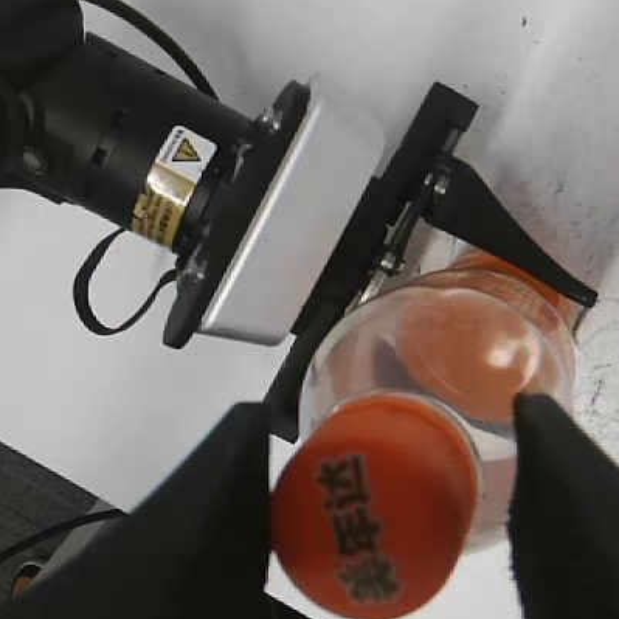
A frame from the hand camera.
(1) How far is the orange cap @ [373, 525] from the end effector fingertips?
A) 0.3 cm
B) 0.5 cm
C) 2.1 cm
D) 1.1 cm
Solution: C) 2.1 cm
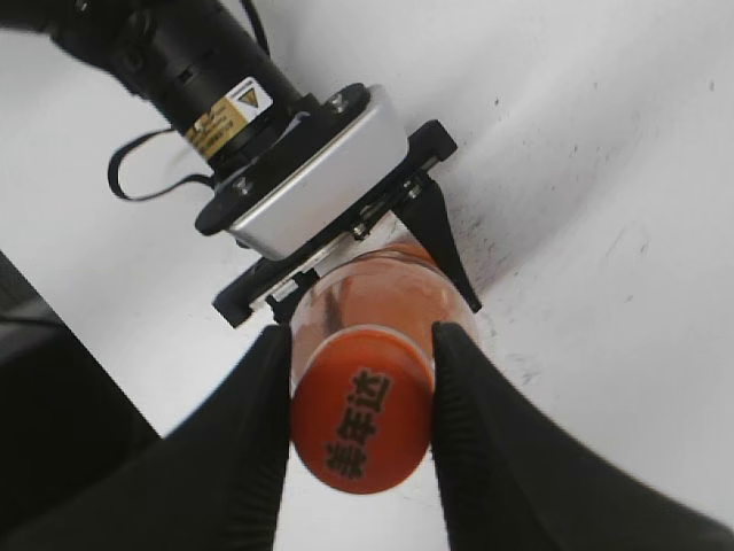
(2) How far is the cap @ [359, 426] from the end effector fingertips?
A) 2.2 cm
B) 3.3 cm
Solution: A) 2.2 cm
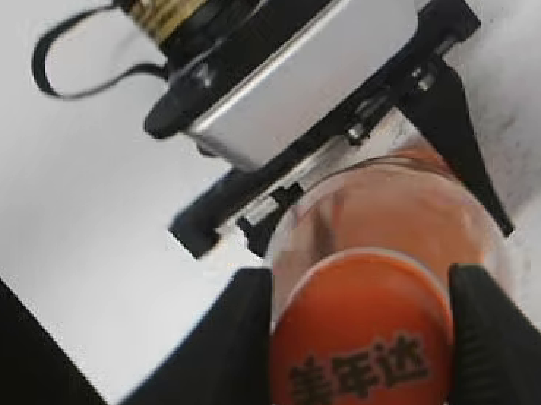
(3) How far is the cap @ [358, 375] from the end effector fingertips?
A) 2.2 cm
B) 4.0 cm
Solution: A) 2.2 cm
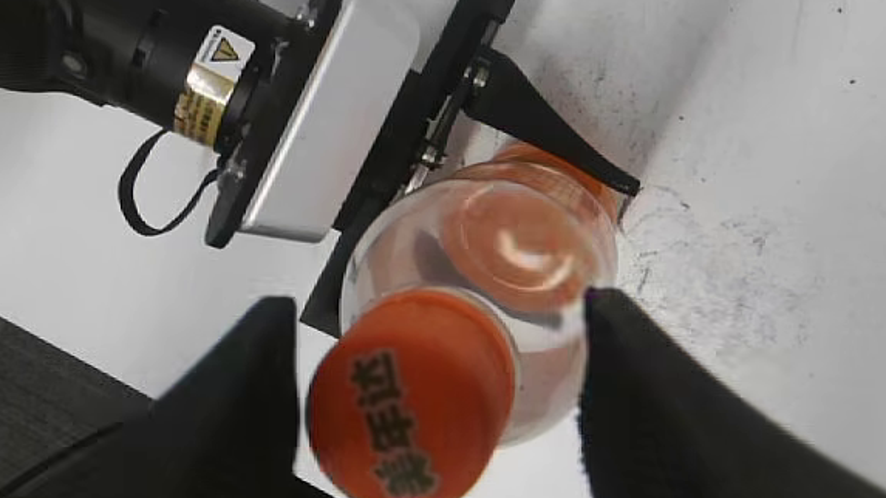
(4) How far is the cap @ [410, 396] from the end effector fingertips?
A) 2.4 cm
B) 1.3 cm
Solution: A) 2.4 cm
